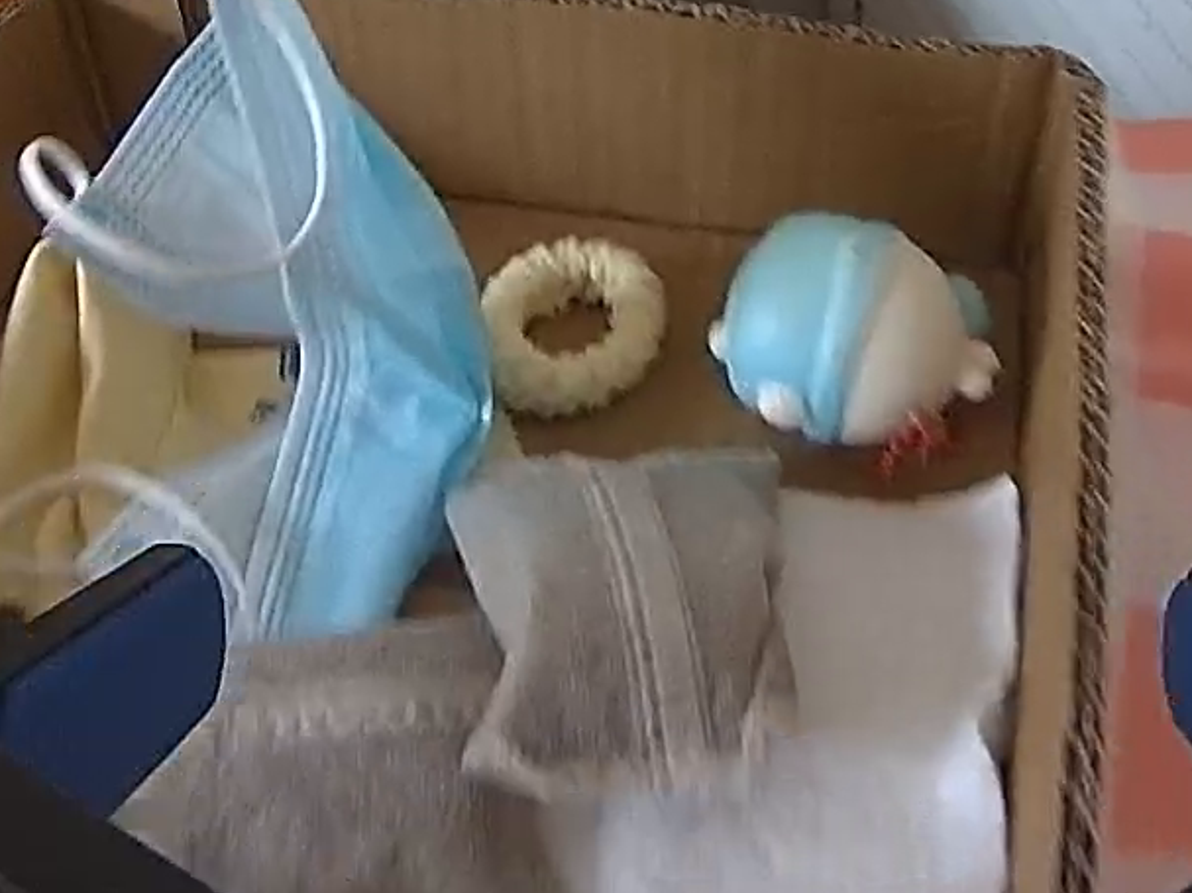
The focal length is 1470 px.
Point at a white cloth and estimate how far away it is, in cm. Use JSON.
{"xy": [863, 844], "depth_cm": 21.5}
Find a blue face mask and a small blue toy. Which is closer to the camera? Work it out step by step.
Blue face mask: pixel (252, 207), depth ≈ 24.9 cm
Small blue toy: pixel (841, 340), depth ≈ 27.7 cm
Compare the depths: 24.9 < 27.7
Closer: blue face mask
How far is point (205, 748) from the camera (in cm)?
22.9
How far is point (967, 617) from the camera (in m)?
0.256
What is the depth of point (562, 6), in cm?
32.2
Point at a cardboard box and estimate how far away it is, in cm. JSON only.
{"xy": [654, 128], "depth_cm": 34.0}
